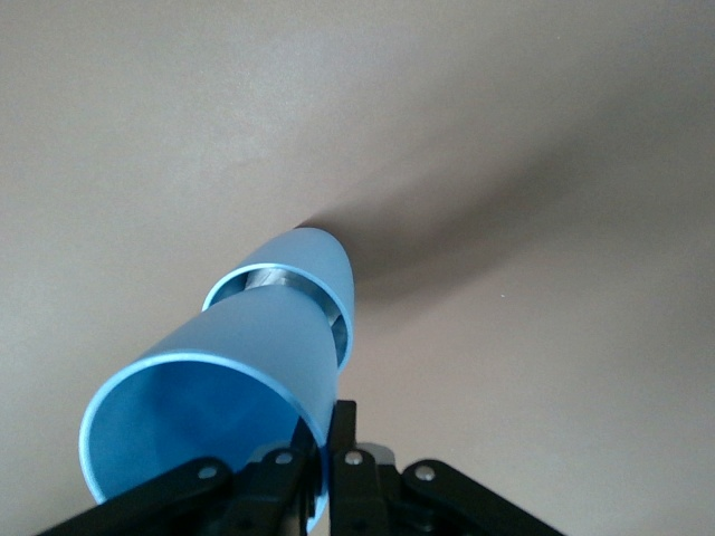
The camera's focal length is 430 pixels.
### What's the distance from my viewpoint to point (690, 247)?
A) 559 mm
B) 1071 mm
C) 292 mm
D) 152 mm
C

### How far into the scene is point (663, 467), counting from the camera?
A) 178 mm
B) 363 mm
B

### need distance point (663, 467) to point (623, 18)
A) 350 mm
B) 895 mm
C) 560 mm
A

### Figure out the depth difference between point (686, 487) and the closer point (208, 265)
A) 11 mm
B) 19 mm
C) 31 mm
D) 52 mm
D

### Camera-to-point (623, 18) range?
A) 153 mm
B) 245 mm
C) 96 mm
D) 392 mm
B

### Point (690, 247) is how far from point (208, 265)?
A) 339 mm
B) 745 mm
C) 154 mm
D) 1638 mm
A

